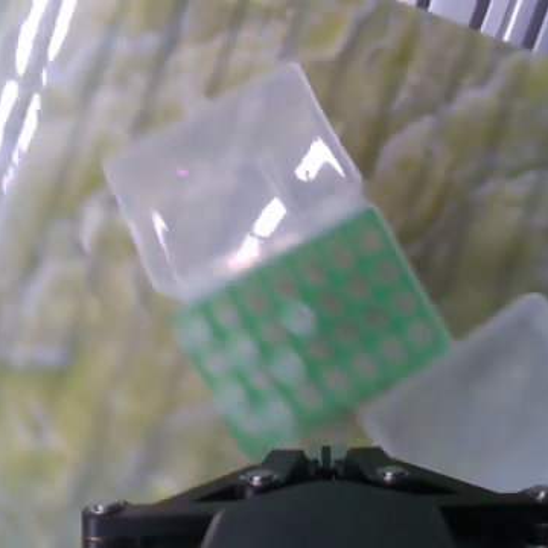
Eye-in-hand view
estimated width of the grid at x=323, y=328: 4.6 inches
